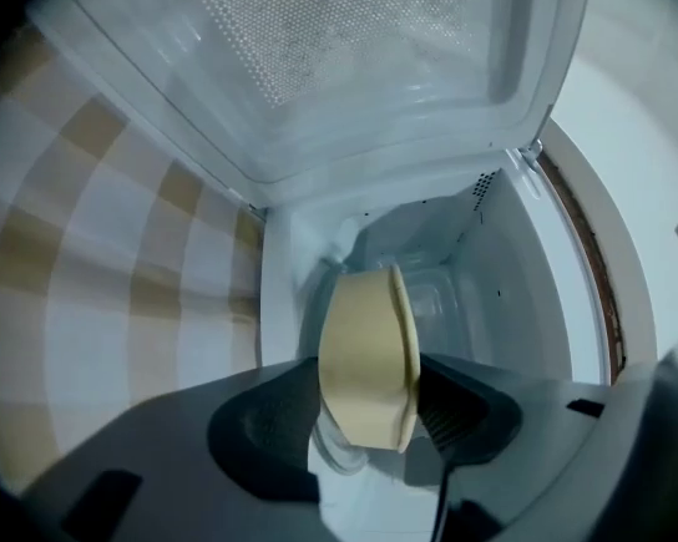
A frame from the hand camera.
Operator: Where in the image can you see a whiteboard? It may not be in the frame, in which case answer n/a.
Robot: n/a
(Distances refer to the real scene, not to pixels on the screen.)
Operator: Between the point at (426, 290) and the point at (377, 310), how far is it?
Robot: 11.7 inches.
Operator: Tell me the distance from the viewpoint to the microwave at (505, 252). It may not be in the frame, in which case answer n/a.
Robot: 5.3 inches.
